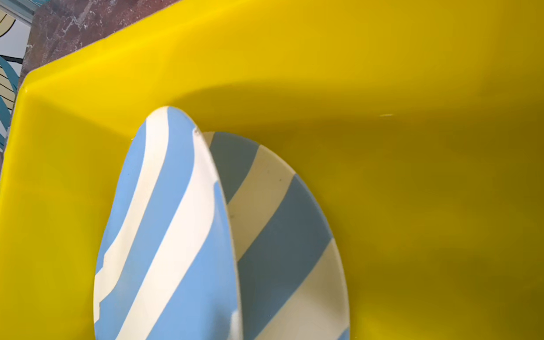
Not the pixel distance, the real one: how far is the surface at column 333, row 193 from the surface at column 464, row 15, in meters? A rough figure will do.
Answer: ~0.09m
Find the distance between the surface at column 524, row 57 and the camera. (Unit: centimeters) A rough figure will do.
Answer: Depth: 12cm.
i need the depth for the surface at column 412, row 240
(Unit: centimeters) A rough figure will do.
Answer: It's about 15cm away.
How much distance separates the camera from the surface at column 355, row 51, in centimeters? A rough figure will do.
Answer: It's 12cm away.
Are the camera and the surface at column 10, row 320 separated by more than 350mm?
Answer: Nope.
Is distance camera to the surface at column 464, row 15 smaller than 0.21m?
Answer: Yep.
